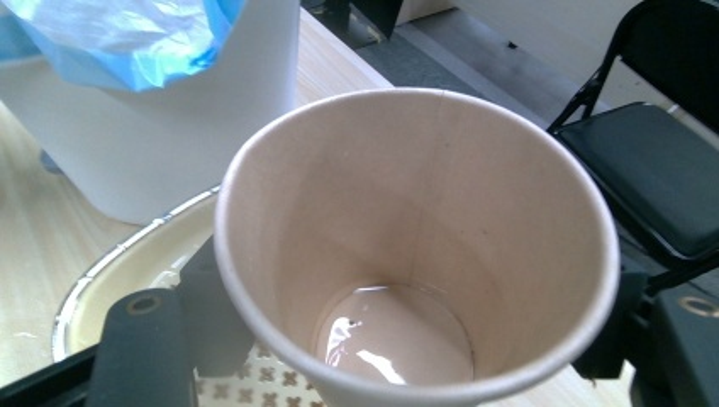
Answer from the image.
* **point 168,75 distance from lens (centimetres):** 16
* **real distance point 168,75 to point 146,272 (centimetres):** 10
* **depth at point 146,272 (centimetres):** 19
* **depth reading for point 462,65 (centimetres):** 176
